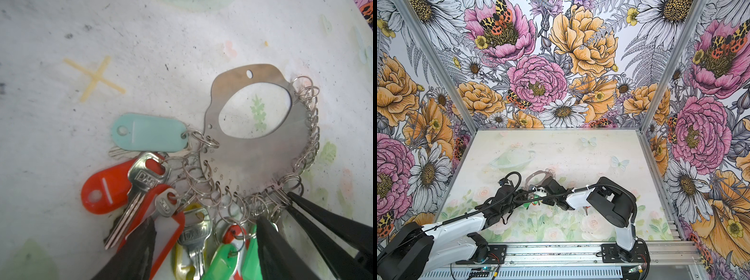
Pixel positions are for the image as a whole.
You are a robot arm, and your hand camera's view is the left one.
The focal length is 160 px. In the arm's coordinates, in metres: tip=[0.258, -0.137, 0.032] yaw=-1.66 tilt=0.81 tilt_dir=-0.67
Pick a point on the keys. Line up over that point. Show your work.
Keys: at (142, 186)
Spot straight below the gripper: (191, 220)
Gap right in the picture ~ -0.032 m
Gap up in the picture ~ 0.022 m
Picture right, in the arm's axes = (cos(yaw), sin(yaw)) = (cos(-1.66), sin(-1.66)) = (-0.089, -0.996)
Picture up, in the arm's axes = (-sin(yaw), cos(yaw)) = (0.996, -0.089)
Move = gap right * picture right + gap up * picture up = -0.032 * (-0.089, -0.996) + 0.022 * (0.996, -0.089) = (0.025, 0.030) m
Goal = tip + move = (0.258, -0.137) + (0.025, 0.030) = (0.283, -0.107) m
Length of the move = sqrt(0.025**2 + 0.030**2) = 0.039 m
Lined up before the move (within 0.02 m)? 0.039 >= 0.02, so no
